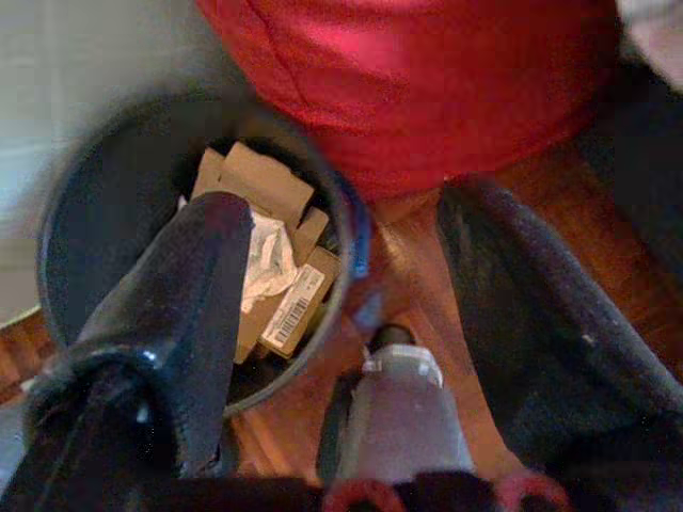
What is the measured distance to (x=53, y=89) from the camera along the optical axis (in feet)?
1.151

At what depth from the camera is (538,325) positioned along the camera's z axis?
6.1 cm

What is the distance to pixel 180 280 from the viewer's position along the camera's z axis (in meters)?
0.063

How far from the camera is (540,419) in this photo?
0.064m

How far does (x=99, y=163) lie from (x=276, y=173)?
169mm

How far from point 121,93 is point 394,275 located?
0.403 metres

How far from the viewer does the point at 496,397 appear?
7.4cm

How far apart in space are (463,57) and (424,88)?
0.034m

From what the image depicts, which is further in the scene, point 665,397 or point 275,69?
point 275,69

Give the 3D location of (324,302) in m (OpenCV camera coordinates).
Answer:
(-0.015, 0.059, 0.480)

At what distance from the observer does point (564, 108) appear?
0.440 m

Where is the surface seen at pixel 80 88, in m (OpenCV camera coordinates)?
(-0.217, -0.136, 0.363)

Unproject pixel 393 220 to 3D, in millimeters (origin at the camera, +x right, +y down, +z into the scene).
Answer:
(79, -41, 620)

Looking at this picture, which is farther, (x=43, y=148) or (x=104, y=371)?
(x=43, y=148)

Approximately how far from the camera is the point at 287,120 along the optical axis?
1.213ft

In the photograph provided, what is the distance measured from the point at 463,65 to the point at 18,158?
38.9 cm

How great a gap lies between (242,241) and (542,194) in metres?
0.590

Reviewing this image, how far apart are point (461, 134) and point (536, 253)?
380mm

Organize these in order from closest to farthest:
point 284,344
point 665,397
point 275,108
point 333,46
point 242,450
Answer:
point 665,397, point 333,46, point 275,108, point 284,344, point 242,450

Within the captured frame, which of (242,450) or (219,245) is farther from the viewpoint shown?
(242,450)

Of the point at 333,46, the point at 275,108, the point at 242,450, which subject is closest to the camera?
the point at 333,46

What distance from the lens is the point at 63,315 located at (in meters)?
0.409

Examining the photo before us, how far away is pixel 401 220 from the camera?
0.619m
